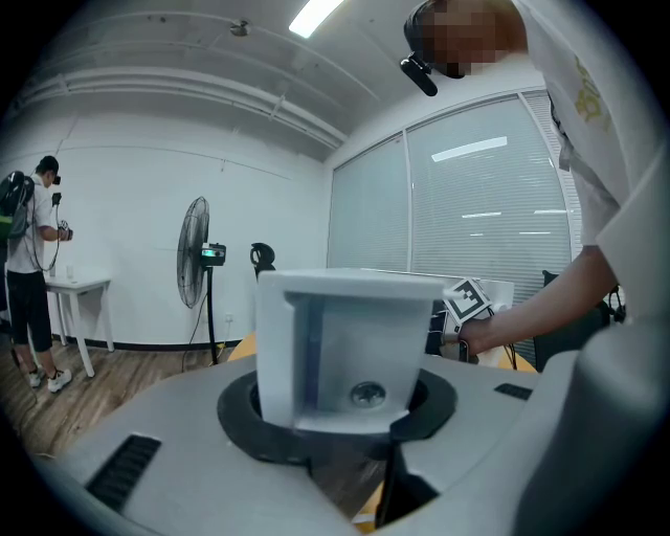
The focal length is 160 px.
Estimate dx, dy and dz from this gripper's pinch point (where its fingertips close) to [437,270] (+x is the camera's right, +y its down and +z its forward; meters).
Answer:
(0.700, -0.023, 0.888)

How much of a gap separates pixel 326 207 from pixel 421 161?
4.159 feet

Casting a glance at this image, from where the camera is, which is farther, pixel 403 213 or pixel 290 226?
pixel 290 226

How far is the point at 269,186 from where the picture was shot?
67.87 inches

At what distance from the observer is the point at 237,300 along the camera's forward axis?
1.551m

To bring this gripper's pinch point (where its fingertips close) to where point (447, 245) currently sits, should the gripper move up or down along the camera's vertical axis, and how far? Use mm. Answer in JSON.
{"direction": "up", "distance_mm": 196}

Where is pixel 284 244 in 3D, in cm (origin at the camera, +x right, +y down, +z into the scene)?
(-62.0, -26.4, 183.8)

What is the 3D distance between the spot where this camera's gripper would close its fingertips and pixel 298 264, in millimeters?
1890

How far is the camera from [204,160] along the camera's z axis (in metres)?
1.238

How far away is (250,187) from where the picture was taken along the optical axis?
159.0cm

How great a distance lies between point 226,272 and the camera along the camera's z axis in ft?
4.858

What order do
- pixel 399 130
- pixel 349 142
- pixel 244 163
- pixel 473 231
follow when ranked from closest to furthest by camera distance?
pixel 473 231, pixel 399 130, pixel 244 163, pixel 349 142

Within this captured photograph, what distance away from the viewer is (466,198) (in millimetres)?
839

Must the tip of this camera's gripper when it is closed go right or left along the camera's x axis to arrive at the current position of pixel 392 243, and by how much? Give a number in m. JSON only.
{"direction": "right", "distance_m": 0.465}

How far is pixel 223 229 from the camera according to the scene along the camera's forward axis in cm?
144.5

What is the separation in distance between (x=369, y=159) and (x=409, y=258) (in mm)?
1190

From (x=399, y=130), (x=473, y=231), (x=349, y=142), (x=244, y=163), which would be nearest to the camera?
(x=473, y=231)

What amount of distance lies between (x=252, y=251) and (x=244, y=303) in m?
0.812

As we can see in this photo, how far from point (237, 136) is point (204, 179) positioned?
700 mm

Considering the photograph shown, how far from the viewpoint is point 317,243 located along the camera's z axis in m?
2.095

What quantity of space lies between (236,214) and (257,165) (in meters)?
0.668

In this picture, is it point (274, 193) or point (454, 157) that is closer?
point (454, 157)

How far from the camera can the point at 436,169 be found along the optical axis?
0.992m

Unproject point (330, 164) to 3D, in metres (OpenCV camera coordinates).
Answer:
(-0.080, -1.460, 2.044)

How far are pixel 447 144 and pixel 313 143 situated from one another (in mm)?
1940

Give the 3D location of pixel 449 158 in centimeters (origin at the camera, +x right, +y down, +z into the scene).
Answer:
(85.5, -81.3, 90.0)

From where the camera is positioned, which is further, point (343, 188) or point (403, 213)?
point (343, 188)
